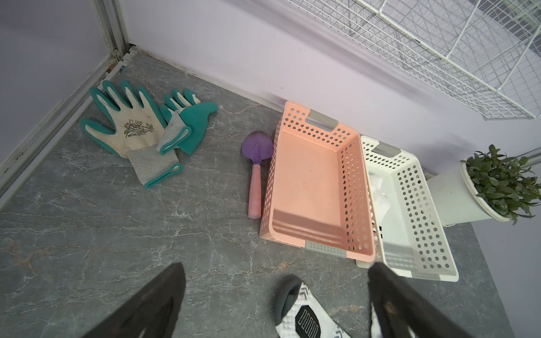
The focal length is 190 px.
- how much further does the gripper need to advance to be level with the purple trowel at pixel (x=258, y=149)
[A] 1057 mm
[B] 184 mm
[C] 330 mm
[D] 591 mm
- C
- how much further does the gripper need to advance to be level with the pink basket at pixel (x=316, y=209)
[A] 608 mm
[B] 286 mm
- B
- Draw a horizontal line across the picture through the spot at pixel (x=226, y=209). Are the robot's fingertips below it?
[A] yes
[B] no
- A
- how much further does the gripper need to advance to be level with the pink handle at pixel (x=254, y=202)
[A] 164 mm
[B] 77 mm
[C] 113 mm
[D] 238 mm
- D
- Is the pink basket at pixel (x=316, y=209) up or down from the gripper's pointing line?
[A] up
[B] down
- B
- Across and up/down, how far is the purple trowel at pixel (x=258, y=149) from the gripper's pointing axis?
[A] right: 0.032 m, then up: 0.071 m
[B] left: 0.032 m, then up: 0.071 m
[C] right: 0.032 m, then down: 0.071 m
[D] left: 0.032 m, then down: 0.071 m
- D
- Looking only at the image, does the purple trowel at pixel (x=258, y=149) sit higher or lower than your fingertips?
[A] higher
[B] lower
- A
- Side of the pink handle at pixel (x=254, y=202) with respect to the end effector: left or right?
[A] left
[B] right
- A
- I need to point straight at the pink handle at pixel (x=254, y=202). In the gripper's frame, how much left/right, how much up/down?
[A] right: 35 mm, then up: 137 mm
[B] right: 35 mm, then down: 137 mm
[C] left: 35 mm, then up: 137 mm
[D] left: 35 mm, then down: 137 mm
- D
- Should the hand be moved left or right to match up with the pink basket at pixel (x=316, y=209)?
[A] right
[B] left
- A
